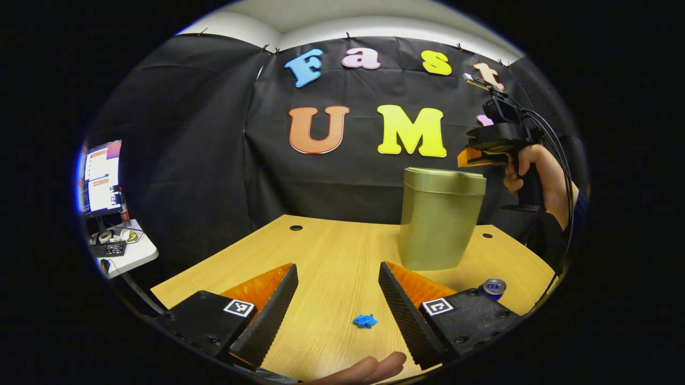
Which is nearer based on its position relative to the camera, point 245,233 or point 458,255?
point 458,255

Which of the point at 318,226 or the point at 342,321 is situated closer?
the point at 342,321

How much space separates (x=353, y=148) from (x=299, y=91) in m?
0.508

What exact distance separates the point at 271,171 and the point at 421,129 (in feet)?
2.713

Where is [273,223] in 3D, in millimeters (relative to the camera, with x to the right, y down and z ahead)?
(-302, 142, 727)

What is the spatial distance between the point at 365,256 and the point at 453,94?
1.022m

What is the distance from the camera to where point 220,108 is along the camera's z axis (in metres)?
0.617

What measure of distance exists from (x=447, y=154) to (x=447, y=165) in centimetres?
6.7

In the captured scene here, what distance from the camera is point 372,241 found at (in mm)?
584

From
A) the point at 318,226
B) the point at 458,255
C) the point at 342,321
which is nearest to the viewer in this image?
the point at 342,321

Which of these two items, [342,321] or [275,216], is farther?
[275,216]

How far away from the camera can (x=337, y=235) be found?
0.644 m

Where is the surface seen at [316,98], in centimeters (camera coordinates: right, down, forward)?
(-12.9, -60.9, 78.6)

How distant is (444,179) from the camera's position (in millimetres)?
333

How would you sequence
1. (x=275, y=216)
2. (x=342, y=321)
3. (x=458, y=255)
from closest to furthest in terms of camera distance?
1. (x=342, y=321)
2. (x=458, y=255)
3. (x=275, y=216)

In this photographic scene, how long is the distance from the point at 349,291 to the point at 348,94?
3.202 ft

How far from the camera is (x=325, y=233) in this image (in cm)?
64.7

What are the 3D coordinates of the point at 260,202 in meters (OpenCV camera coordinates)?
(-0.449, 0.039, 0.896)

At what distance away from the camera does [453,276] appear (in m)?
0.337

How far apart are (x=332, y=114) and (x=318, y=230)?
0.653 m

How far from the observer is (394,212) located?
2.673ft

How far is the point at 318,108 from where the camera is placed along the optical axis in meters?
0.795

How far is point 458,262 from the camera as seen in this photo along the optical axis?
0.369 meters
